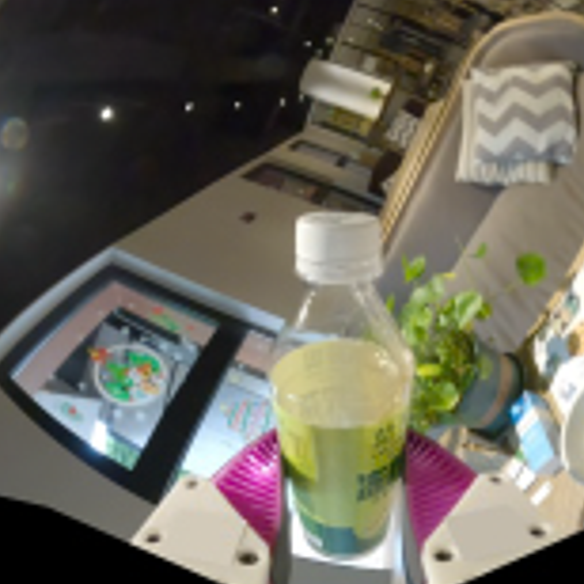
Given pixel (309, 441) and the zigzag cushion at (517, 130), return the one farther from the camera.
Answer: The zigzag cushion at (517, 130)
From where the camera stands, is pixel (225, 233) or pixel (415, 237) closer?
Answer: Pixel (415, 237)
Quick one: depth of pixel (494, 206)?
Answer: 1.08 m
Pixel (153, 331) — depth?
Answer: 1.64 m
I'd like the distance from the camera to pixel (153, 100).
Answer: 2.08 m
